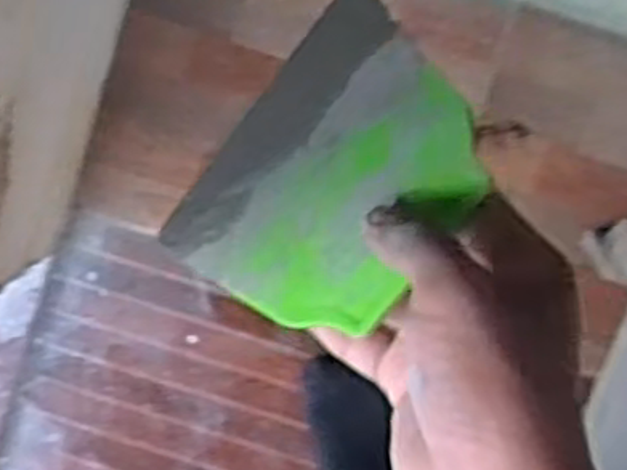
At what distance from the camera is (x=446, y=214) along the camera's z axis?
1.205 ft

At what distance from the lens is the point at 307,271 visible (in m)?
0.391

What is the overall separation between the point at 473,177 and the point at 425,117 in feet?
0.103

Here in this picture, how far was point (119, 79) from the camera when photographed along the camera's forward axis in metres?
1.119

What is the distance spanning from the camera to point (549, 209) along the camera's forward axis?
119.8 centimetres

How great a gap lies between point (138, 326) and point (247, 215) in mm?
771

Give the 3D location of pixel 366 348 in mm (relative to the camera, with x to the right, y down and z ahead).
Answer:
(18, 42, 381)

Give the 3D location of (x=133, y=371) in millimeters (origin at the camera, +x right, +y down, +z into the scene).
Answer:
(-208, 158, 1163)

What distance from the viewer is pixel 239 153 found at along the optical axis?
16.51 inches

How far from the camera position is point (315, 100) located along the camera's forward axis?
408 millimetres

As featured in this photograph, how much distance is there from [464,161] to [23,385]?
86.3 centimetres

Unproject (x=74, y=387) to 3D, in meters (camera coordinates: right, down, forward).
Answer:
(-0.272, 0.174, 1.134)

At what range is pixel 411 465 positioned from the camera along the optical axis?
341mm

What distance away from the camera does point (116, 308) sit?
44.96 inches

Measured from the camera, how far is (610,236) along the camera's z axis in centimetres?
111.2
